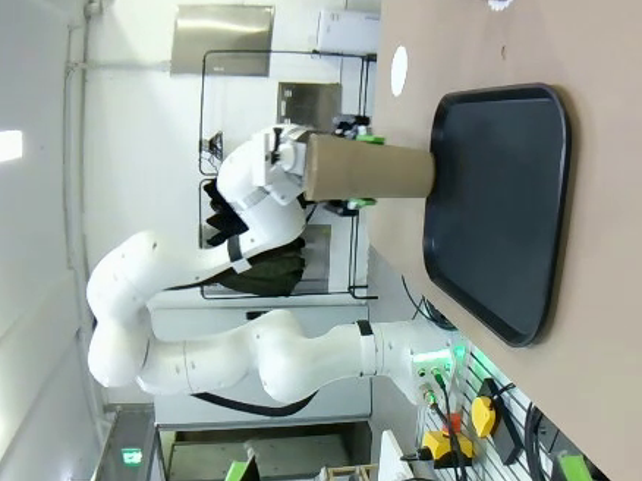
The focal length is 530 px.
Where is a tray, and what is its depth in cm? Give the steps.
Position in the image: (502, 142)
Opposite edges: (483, 323), (506, 87)
Apparent size = sqrt((506 - 483)^2 + (323 - 87)^2) = 237 px
Actual size: about 26.6 cm
Depth = focal length * actual size / apparent size = 530 * 26.6 / 237 = 59.5 cm
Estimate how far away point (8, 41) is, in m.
2.200
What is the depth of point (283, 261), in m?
4.068
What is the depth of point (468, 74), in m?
0.634
